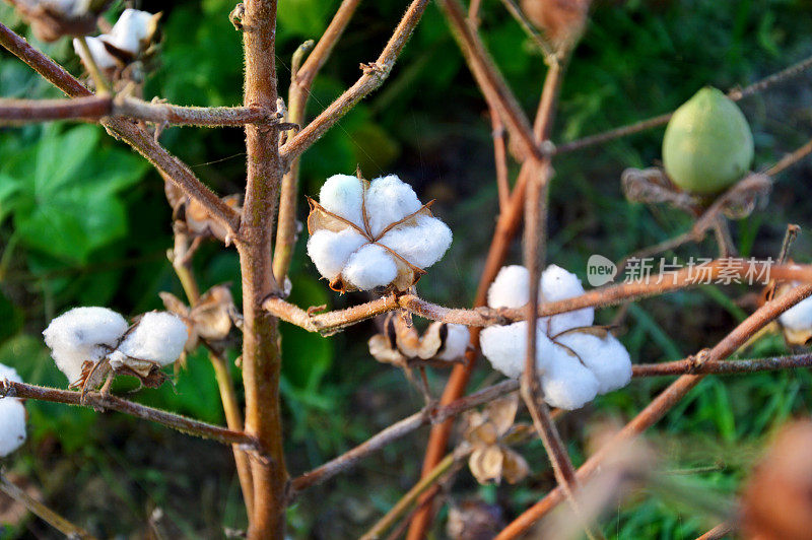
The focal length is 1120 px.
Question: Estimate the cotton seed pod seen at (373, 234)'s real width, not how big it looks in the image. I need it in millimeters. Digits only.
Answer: 59

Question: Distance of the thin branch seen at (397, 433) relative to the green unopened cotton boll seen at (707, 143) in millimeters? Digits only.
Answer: 211

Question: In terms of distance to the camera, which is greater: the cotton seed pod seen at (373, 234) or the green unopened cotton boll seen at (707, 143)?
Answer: green unopened cotton boll

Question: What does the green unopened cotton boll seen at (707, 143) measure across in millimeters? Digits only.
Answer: 44

